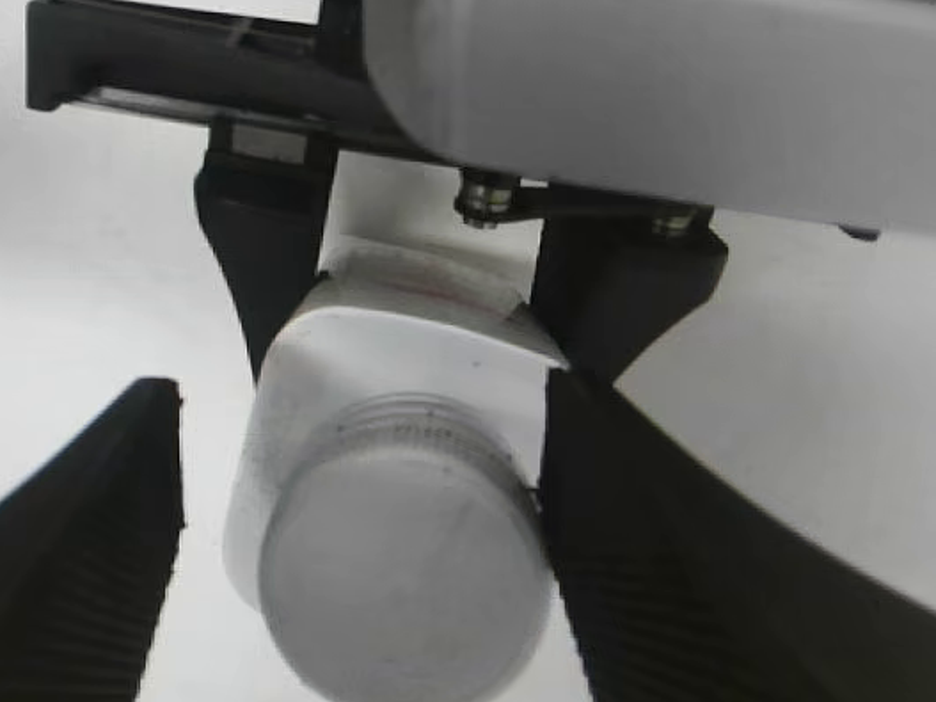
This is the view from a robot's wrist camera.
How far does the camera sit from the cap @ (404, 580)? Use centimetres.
~11.1 cm
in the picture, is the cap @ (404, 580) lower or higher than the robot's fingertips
lower
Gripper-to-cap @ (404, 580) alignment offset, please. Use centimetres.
0.5 cm to the right, 1.0 cm down
